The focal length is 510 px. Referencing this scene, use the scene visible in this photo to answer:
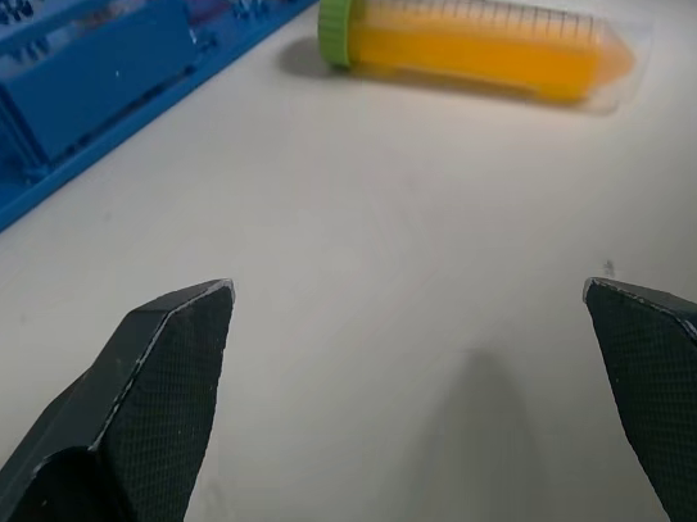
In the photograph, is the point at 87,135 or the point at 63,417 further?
the point at 87,135

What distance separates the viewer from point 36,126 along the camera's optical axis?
0.14 metres

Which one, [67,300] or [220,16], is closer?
[67,300]

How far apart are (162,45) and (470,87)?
0.361 ft

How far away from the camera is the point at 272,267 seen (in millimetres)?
133

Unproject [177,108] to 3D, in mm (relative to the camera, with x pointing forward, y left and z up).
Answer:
(183, 62, 55)

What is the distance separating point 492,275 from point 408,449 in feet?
0.16

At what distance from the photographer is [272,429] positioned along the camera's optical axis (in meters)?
0.10

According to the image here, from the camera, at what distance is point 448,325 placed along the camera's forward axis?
121mm

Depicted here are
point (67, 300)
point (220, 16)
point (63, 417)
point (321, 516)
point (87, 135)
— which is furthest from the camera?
point (220, 16)

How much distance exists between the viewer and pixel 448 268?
132mm

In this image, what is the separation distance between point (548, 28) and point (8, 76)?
6.53 inches

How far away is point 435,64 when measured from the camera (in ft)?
0.60

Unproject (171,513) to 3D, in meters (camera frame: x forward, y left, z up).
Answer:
(0.070, 0.024, -0.035)

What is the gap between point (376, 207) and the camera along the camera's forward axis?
0.15 metres

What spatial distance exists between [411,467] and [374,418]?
0.01 m

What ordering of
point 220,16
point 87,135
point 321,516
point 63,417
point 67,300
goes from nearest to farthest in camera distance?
1. point 63,417
2. point 321,516
3. point 67,300
4. point 87,135
5. point 220,16

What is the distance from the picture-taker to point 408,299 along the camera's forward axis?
0.413 ft

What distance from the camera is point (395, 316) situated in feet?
0.40

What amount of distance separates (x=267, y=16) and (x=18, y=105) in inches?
4.65

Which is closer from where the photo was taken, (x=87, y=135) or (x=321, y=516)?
(x=321, y=516)

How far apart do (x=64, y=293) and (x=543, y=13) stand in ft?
0.57

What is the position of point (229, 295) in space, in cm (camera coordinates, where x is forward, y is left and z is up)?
(9.5, 2.2, -0.6)
